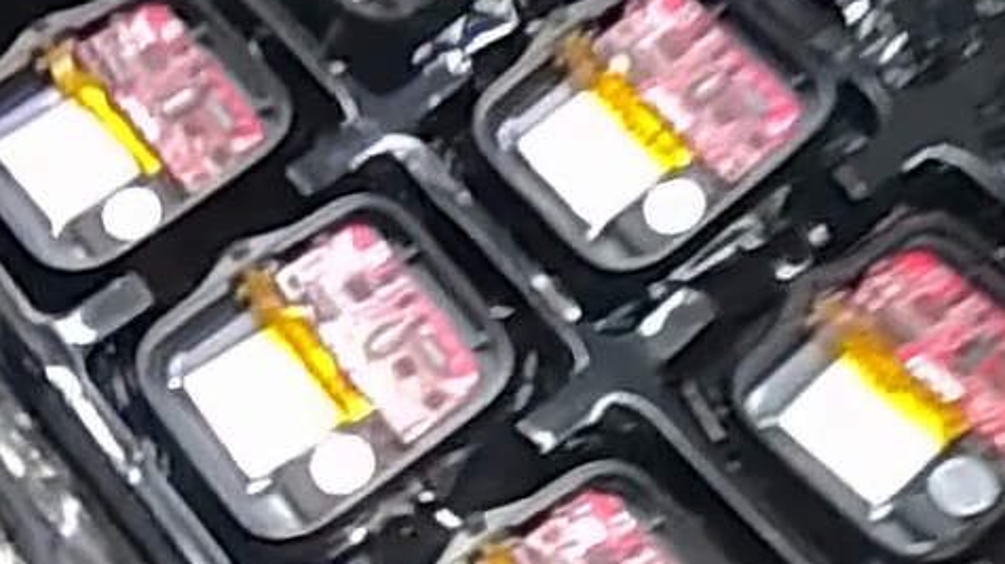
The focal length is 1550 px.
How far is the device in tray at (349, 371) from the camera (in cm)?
20.6
